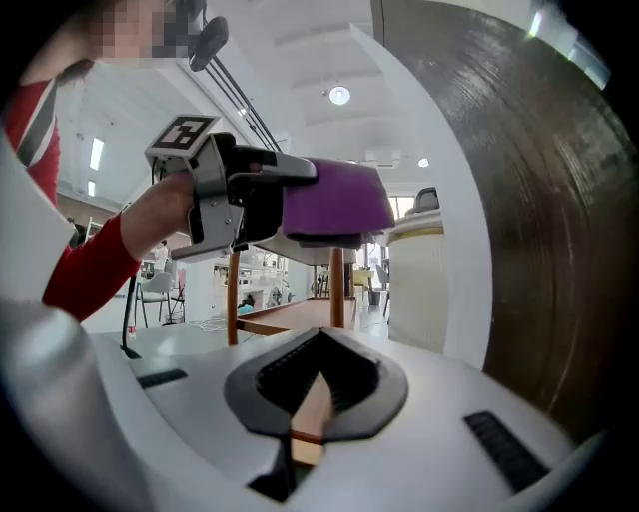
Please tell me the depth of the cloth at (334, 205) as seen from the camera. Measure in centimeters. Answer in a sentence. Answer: Relative to the camera, the cloth at (334, 205) sits at a depth of 17.5 cm.
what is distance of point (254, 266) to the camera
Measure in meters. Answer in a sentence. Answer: Point (254, 266) lies at roughly 2.319 m from the camera.
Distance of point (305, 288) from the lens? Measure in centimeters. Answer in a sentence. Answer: Point (305, 288) is at a depth of 546.2 cm.
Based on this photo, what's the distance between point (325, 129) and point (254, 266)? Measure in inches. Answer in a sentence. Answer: The actual distance between point (325, 129) and point (254, 266) is close to 198.9 in.
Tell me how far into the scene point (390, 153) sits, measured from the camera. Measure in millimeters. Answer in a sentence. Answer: From where the picture was taken, point (390, 153) is about 4579 mm away.
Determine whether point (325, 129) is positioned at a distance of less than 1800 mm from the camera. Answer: no
